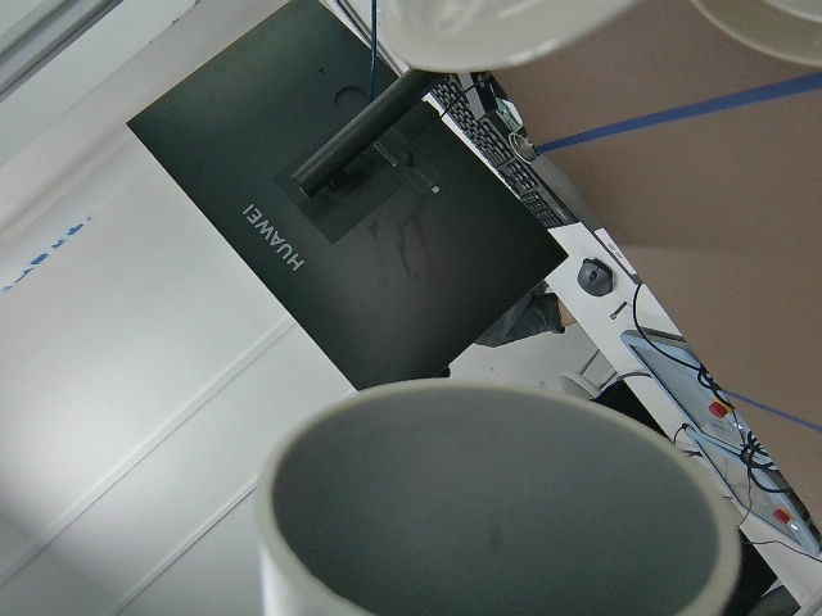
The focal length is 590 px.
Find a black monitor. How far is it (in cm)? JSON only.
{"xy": [348, 231], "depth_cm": 75.4}
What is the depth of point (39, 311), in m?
2.355
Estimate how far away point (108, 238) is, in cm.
237.4
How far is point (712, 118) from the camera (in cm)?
42.1
